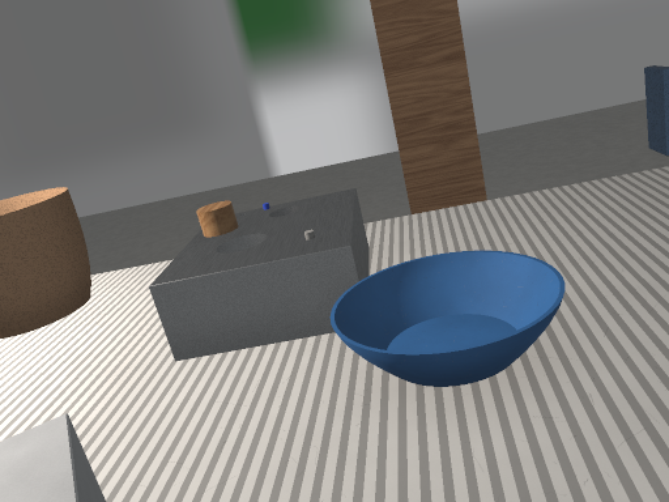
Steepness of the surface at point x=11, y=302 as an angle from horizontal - 78°
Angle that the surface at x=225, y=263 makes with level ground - 0°
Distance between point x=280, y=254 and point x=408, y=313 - 11 centimeters
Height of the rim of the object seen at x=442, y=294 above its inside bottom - 4 centimeters
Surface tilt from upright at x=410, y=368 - 34°
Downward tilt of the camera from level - 18°
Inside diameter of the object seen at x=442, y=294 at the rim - 15 centimeters
